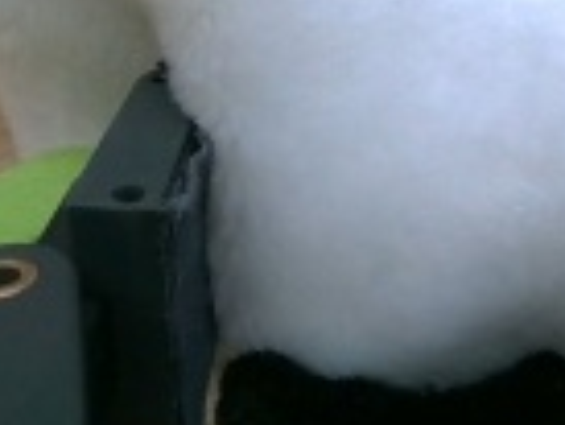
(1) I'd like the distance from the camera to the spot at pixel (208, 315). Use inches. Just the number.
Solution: 3.6
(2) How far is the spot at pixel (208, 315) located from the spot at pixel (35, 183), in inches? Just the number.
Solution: 1.2
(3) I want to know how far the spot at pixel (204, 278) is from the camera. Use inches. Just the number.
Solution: 3.5
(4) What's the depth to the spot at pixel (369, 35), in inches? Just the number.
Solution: 3.3
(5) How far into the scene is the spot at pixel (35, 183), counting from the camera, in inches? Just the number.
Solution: 4.2
